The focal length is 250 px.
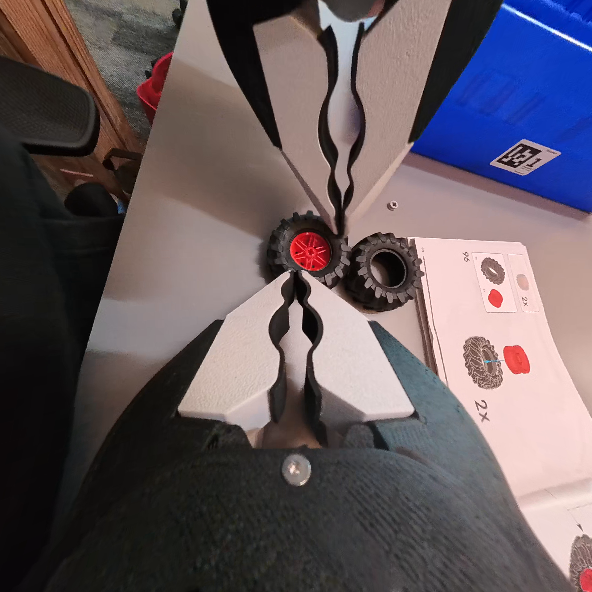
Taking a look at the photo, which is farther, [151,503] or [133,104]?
[133,104]

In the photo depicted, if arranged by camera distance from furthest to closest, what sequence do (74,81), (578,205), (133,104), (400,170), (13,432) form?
(133,104)
(74,81)
(578,205)
(400,170)
(13,432)

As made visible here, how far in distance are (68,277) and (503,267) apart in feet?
1.110

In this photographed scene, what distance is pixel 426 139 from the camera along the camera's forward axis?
0.728 feet

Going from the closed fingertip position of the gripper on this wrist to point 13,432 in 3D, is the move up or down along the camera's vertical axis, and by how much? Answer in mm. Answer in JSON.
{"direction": "down", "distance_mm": 77}

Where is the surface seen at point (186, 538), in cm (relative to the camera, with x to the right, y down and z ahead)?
(-1.8, 4.0, 4.1)

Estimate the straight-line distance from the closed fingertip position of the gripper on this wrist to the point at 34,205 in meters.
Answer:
0.153

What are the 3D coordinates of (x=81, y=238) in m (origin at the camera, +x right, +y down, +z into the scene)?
(-0.144, -0.038, 0.166)

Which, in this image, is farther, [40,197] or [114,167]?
[114,167]

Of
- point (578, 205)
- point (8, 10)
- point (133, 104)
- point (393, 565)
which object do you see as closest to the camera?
point (393, 565)

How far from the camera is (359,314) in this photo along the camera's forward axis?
9.8cm

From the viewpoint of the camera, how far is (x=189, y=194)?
0.180 m

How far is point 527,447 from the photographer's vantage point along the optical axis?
0.590 feet

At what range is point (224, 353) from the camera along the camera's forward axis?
0.264ft

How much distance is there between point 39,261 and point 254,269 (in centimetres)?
11.6

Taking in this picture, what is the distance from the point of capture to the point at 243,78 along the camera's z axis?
0.325 ft

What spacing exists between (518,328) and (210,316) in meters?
0.250

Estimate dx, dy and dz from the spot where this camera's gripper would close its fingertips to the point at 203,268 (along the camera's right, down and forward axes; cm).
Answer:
(-6.3, -0.5, 1.7)

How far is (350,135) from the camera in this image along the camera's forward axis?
8.94 inches

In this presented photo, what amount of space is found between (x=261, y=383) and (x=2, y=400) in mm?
128

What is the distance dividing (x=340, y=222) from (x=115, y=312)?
0.148 meters

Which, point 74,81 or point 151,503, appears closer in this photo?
point 151,503

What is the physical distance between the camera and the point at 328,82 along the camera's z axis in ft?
0.310

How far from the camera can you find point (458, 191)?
23.9 centimetres

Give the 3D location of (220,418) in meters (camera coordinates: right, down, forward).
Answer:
(-0.019, 0.031, 0.063)

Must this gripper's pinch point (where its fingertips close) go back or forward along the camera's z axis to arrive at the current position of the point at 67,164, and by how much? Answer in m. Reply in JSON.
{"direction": "forward", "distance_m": 0.491}

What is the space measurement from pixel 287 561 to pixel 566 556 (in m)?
0.240
